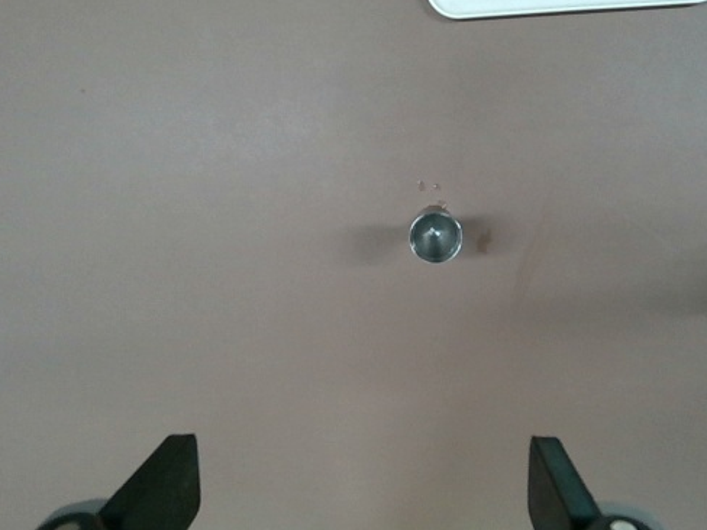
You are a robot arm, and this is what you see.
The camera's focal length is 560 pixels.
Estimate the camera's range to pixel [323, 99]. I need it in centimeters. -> 60.6 cm
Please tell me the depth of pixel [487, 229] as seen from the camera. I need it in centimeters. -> 60.9 cm
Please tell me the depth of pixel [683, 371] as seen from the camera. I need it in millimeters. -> 608 mm
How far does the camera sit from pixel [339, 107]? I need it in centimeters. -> 60.6 cm
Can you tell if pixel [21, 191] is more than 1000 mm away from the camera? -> no
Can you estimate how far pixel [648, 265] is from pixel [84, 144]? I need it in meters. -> 0.640 m
